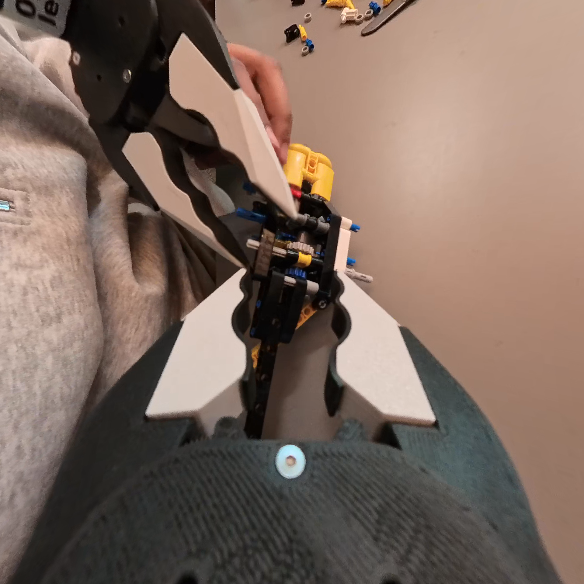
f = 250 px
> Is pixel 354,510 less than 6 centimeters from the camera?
yep
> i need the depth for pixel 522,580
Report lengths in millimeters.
37 millimeters
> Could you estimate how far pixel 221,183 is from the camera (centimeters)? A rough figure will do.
25 centimeters
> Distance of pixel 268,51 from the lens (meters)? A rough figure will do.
0.27 meters
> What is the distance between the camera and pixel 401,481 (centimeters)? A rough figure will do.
5 centimeters
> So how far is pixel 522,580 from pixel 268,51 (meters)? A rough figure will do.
0.40 meters
